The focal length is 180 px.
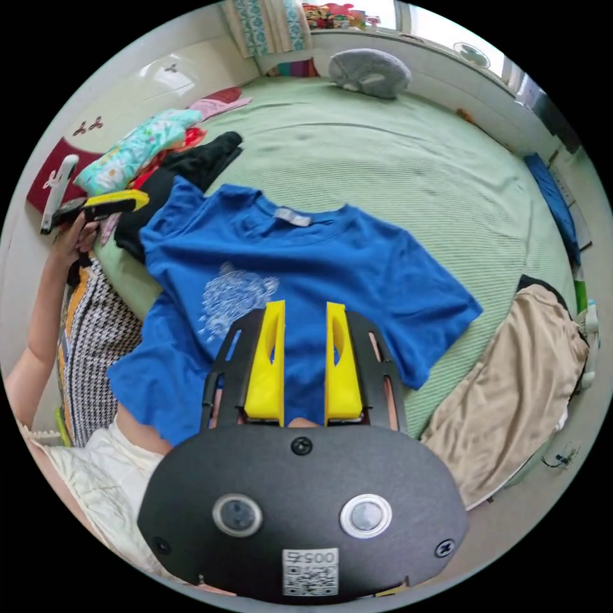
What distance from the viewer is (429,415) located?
192mm

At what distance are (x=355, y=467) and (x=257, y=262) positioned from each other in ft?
0.882

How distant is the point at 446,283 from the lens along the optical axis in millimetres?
211

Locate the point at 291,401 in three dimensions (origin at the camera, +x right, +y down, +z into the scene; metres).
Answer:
(-0.021, 0.123, 0.222)

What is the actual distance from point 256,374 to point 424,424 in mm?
262

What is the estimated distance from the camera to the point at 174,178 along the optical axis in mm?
279

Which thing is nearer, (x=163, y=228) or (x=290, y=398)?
(x=290, y=398)

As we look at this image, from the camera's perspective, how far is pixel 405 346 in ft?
0.691

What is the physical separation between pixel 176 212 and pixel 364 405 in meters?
0.429

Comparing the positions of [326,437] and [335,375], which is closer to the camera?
[326,437]

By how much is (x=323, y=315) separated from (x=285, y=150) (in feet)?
1.303

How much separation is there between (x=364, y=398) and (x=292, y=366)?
17.7 cm

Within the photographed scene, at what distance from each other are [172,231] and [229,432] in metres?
0.388

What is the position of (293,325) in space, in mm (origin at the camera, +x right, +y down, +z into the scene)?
(-19, 21, 241)

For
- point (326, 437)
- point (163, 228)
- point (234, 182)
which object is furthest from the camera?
point (234, 182)

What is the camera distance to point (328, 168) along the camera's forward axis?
0.958 ft

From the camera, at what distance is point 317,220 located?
26.9 centimetres

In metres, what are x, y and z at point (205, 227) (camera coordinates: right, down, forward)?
(-0.192, -0.157, 0.284)

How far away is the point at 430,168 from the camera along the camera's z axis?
27.1 centimetres

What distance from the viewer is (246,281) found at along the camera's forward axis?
26.5 centimetres

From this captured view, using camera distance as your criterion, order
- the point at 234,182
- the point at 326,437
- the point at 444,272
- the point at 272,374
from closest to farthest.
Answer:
the point at 326,437, the point at 272,374, the point at 444,272, the point at 234,182

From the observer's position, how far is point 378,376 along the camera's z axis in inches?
2.78

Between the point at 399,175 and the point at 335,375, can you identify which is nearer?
the point at 335,375
